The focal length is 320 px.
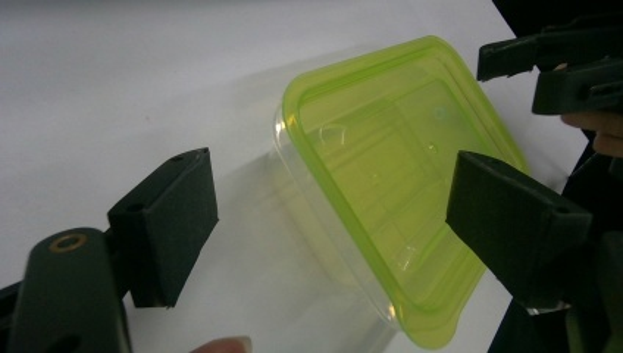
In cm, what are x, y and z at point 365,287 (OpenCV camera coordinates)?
(2.7, 5.7, 16.4)

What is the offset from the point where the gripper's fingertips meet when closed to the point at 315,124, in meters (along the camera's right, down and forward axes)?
(-0.003, -0.025, 0.073)

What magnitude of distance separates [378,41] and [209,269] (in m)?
0.216

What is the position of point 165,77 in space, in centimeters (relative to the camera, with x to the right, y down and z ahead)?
(-6.9, -4.7, 15.0)

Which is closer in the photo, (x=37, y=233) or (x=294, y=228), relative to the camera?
(x=37, y=233)

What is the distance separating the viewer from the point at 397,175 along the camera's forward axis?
0.203 meters

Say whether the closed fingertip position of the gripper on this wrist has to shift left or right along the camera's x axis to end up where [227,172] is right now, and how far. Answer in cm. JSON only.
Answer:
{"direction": "left", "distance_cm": 4.4}

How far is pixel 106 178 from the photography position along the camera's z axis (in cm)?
12.3

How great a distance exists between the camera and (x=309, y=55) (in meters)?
0.209

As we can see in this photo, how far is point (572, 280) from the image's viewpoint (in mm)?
72

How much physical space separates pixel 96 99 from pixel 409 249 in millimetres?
172

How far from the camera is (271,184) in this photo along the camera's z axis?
0.160m

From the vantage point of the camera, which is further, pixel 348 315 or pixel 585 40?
pixel 585 40

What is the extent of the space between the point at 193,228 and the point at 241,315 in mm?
59

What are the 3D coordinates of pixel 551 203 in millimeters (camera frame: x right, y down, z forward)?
(53, 6, 70)

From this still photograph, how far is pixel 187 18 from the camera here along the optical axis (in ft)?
0.553

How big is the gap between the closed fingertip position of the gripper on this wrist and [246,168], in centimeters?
6.0

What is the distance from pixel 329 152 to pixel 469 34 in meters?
0.288

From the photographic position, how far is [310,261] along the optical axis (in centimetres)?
15.6

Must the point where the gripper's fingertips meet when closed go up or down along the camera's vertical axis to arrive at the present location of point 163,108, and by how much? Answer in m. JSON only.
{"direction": "up", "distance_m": 0.027}

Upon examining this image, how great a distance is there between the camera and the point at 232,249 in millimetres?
138

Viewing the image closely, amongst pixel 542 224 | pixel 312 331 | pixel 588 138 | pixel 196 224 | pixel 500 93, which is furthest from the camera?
pixel 588 138

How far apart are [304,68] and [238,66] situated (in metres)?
0.046

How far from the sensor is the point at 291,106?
12.3 cm

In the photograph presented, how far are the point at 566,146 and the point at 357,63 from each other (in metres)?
0.351

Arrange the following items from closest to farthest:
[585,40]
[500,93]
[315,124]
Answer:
[315,124] → [585,40] → [500,93]

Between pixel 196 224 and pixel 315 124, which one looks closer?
pixel 196 224
